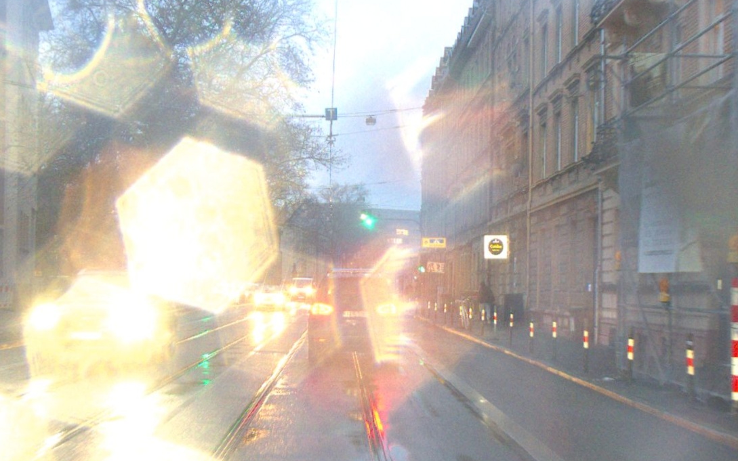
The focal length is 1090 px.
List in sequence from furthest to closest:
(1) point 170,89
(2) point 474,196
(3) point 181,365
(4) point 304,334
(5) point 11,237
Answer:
(2) point 474,196
(5) point 11,237
(1) point 170,89
(4) point 304,334
(3) point 181,365

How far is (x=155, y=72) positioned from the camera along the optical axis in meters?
46.3

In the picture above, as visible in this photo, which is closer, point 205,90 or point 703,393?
point 703,393

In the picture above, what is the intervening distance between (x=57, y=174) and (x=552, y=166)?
18226 millimetres

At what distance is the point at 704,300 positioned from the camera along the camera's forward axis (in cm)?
1329

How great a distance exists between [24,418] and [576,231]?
2432 centimetres

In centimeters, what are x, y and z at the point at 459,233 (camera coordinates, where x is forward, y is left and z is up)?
(6181, -507, -16)

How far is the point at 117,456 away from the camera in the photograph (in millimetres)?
9140

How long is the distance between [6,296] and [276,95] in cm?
2078

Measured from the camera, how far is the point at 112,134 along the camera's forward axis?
38.7 metres

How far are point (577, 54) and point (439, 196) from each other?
94.9ft

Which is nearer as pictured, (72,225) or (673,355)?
(673,355)

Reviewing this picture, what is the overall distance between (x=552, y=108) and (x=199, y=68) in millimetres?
13552

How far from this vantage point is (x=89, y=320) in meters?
19.3

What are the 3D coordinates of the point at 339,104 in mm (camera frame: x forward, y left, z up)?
(28330, 745, 3080)

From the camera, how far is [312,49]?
28116mm

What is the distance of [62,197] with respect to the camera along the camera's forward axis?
132 ft

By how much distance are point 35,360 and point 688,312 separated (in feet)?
37.0

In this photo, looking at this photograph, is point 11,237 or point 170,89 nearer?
point 170,89

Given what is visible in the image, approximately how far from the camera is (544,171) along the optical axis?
39176mm

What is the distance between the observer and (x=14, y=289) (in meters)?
44.4

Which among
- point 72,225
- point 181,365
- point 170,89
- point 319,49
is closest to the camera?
point 181,365

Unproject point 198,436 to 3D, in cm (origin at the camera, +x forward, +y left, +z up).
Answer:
(1064, 167, -193)
